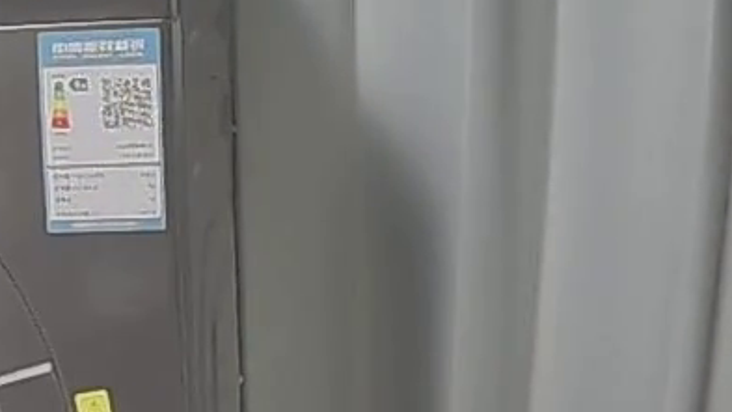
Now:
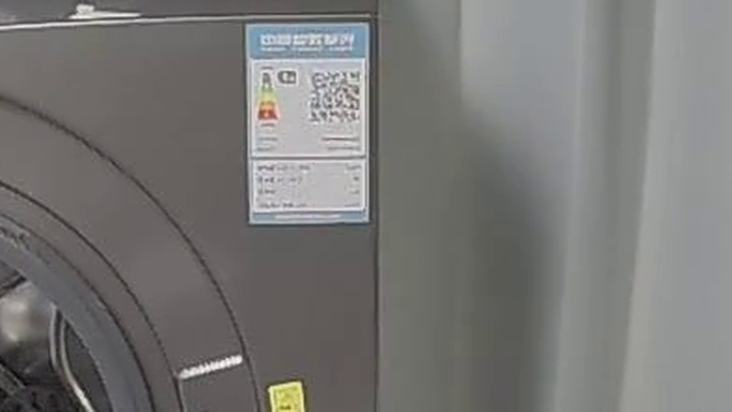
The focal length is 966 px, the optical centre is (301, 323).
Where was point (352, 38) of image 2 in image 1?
[142, 44]
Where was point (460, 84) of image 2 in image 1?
[355, 89]
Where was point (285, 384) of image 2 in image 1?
[92, 392]
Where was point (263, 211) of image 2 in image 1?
[61, 219]
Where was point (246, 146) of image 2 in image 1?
[43, 154]
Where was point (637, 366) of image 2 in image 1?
[543, 373]
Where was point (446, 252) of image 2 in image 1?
[341, 259]
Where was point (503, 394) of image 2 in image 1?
[403, 401]
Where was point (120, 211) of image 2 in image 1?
out of view
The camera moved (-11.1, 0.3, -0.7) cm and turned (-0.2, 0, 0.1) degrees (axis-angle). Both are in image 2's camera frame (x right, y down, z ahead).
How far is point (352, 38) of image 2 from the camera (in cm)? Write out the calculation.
In image 1: (142, 44)
Lens distortion: too large to triangulate
Estimated depth ≈ 50.7 cm
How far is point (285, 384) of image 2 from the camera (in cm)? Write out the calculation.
In image 1: (92, 392)
Lens distortion: small
Without the rotation = (92, 392) rotated by (0.2, 0, -0.1) degrees = (92, 389)
Shift in x = 92 − 285 = -193 px
Pixels from centre = 92 − 301 = -209 px
Depth = (focal length × move right − pixels from centre × move ahead) ÷ shift = (966 × (-11.1) − (-209) × (-0.7)) ÷ (-193) = (-10722.6 − 146.3) ÷ (-193) = -10868.9 ÷ (-193) = 56.3 cm
